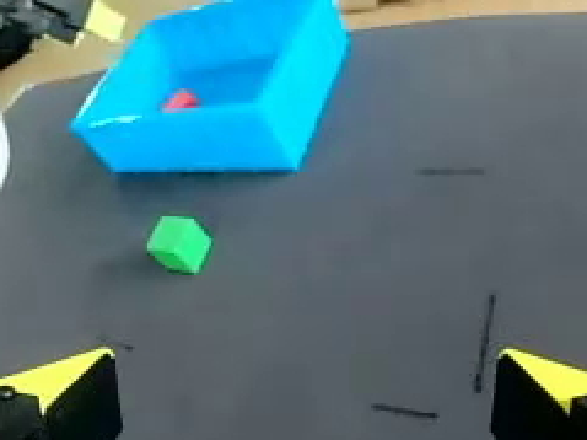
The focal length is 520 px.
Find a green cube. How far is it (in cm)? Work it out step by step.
Pixel: (175, 249)
Edge pixels: (153, 231), (206, 258)
Size in pixels = √((206 - 153)² + (258 - 231)²) = 59 px
Actual size ≈ 4.4 cm
Depth = focal length × actual size / size in pixels = 520 × 4.4 / 59 = 38.8 cm
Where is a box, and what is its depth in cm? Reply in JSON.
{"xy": [244, 111], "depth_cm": 35.8}
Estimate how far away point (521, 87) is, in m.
0.372
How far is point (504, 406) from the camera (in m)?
0.104
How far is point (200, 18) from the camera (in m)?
0.505
